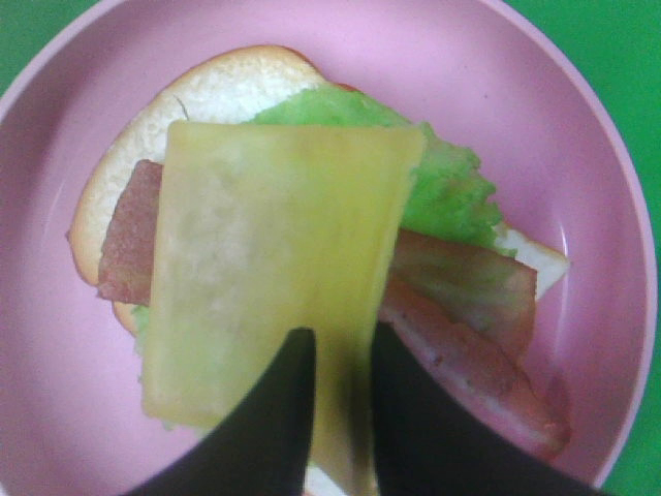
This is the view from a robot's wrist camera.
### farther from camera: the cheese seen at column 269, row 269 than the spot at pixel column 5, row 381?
nope

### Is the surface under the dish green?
Yes, it's green.

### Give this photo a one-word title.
Sandwich

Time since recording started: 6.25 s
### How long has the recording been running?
The recording has been running for 6.25 s.

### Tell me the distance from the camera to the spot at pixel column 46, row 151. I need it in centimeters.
15.8

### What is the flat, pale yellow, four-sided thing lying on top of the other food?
A slice of cheese

